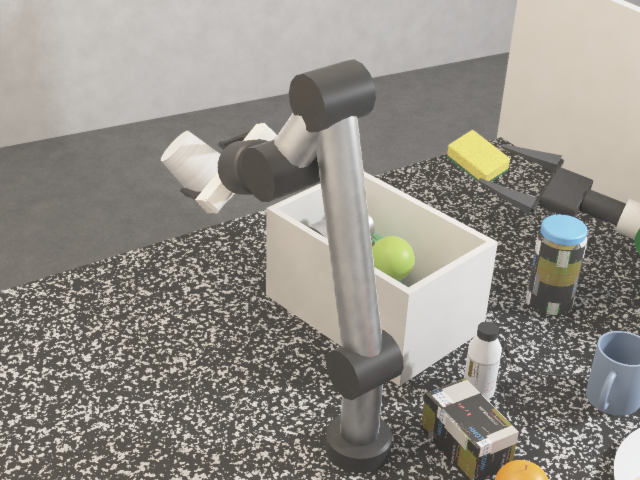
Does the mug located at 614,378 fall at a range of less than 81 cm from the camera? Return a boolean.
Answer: false
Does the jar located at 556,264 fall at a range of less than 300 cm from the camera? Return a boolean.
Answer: true
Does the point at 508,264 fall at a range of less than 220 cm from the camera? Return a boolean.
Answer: true
